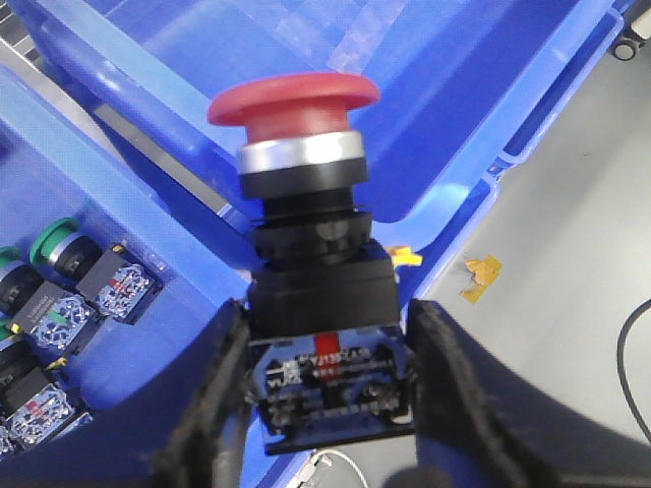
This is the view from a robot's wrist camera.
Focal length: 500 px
The surface at (559,409) is at a depth of 7 centimeters.
The camera sees the surface at (242,191) at a depth of 11 centimeters.
When the surface at (217,439) and the surface at (199,81) are compared by camera distance, the farther is the surface at (199,81).
Measured from the camera, the surface at (579,322) sits behind the surface at (429,39) by 64 centimeters.
The estimated distance from the surface at (559,409) to the surface at (73,328) is 31 centimeters.
